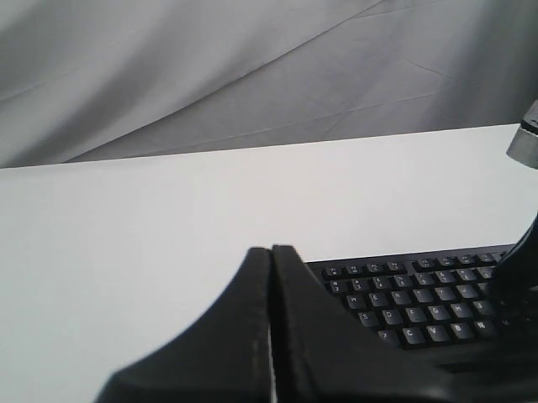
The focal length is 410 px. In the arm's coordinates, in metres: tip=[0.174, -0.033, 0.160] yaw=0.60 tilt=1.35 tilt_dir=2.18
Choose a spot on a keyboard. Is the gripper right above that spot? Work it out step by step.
Keyboard: at (419, 293)
Going straight down, the gripper lands: below the picture
Offset right in the picture ≈ 0.121 m
Offset up in the picture ≈ 0.157 m
Picture right, in the arm's axes = (cos(yaw), sin(yaw)) = (cos(0.60), sin(0.60)) = (0.825, 0.565)
Picture up, in the arm's axes = (-sin(yaw), cos(yaw)) = (-0.565, 0.825)
Move = offset right · picture right + offset up · picture up = 0.121 · (0.825, 0.565) + 0.157 · (-0.565, 0.825) = (0.011, 0.198) m
Target = tip + move = (0.174, -0.033) + (0.011, 0.198) = (0.185, 0.165) m
Length of the move = √(0.011² + 0.198²) = 0.198 m
Lined up (within 0.02 m)? 0.198 ≥ 0.02, so no
